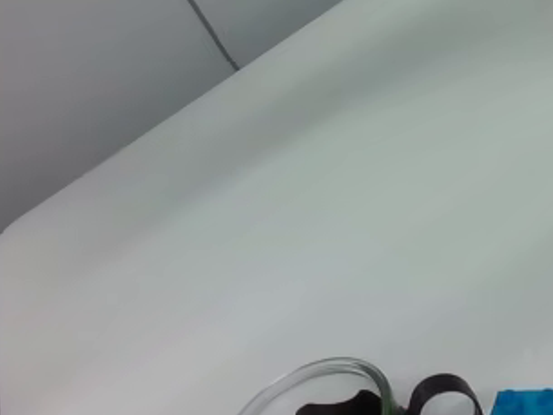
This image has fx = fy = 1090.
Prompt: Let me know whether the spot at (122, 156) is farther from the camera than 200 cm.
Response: No

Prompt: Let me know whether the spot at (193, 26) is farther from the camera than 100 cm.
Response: No

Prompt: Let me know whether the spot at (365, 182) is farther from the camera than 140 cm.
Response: No

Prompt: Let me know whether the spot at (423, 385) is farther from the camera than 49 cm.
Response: No

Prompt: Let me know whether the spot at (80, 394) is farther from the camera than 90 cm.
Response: No

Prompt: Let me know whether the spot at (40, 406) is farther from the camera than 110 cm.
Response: No

